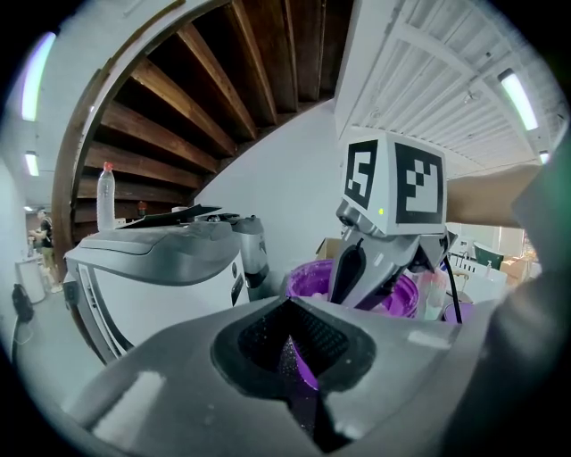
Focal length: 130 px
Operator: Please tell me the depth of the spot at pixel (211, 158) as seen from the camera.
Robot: 46 in
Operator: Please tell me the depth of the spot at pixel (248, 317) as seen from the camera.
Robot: 3 in
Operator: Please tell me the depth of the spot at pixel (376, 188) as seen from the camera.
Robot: 3 in
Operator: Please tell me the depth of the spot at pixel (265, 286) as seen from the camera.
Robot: 44 in
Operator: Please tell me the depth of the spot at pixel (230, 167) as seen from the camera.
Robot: 51 in
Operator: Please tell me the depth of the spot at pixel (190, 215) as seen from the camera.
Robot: 14 in
